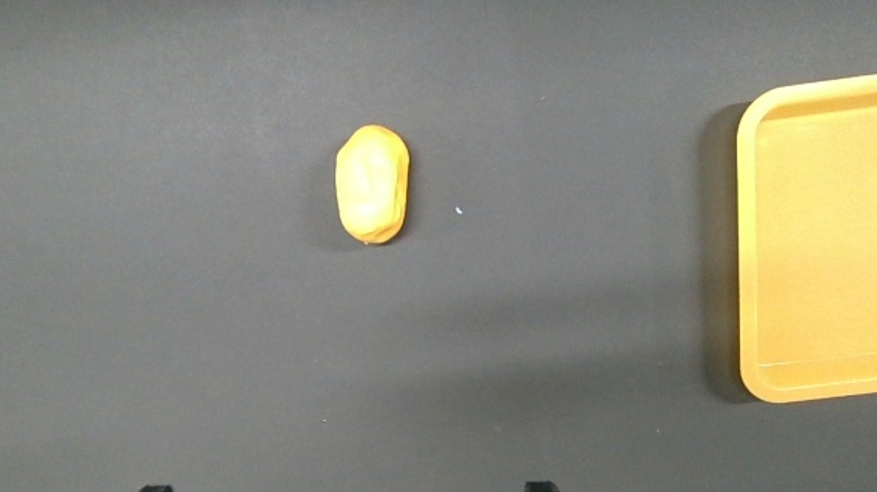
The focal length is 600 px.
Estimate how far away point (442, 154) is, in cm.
50.5
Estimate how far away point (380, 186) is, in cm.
46.1
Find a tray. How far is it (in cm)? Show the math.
Position in the image: (806, 137)
Edges: (806, 85), (806, 398)
Size in the image = 398 - 85 = 313 px
Real size: about 26.6 cm
Distance from the camera = focal length * real size / size in the image = 600 * 26.6 / 313 = 51.0 cm
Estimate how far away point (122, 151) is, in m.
0.508
